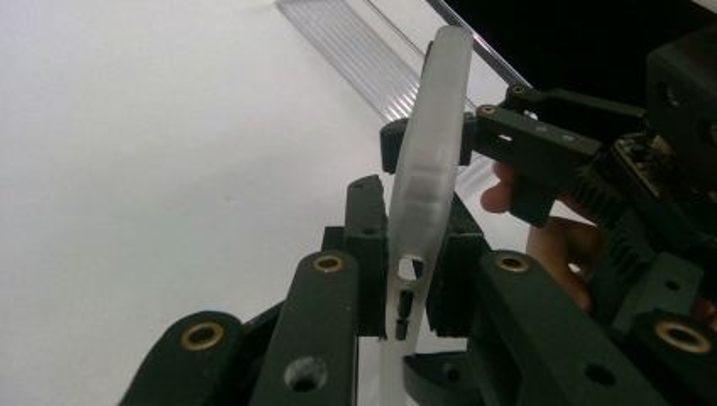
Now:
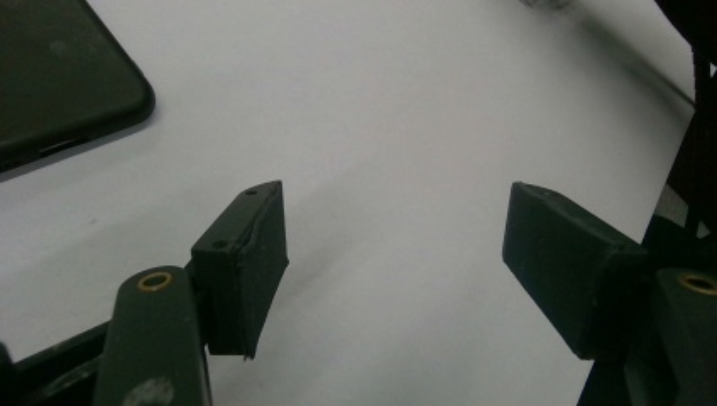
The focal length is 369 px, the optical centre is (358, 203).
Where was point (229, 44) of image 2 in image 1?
[92, 282]
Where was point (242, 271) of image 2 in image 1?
on the gripper
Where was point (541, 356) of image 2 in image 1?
out of view
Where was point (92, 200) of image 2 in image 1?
out of view
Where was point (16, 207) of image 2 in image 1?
out of view
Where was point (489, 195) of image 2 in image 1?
out of view
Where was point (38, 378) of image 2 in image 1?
on the gripper
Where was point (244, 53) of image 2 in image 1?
[107, 291]
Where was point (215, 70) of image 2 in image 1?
[66, 319]
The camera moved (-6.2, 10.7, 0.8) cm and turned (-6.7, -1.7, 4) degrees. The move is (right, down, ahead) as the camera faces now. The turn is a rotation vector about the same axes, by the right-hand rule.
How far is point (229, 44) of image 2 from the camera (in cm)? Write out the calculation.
Same point in image 1: (92, 282)
Lens distortion: small
Corrected for the turn = (92, 282) rotated by (6.7, 1.7, -4) degrees = (118, 254)
Disparity in y = 254 - 44 = 210 px
Pixels from centre = 254 - 203 = 51 px
Depth = (focal length × move down - pixels from centre × move ahead) / disparity = (369 × 10.7 - 51 × 0.8) / 210 = (3948.3 - 40.8) / 210 = 3907.5 / 210 = 18.6 cm
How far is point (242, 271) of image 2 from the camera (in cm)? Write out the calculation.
Same point in image 1: it moves with the camera, so can't triangulate
Estimated depth ≈ 7.0 cm
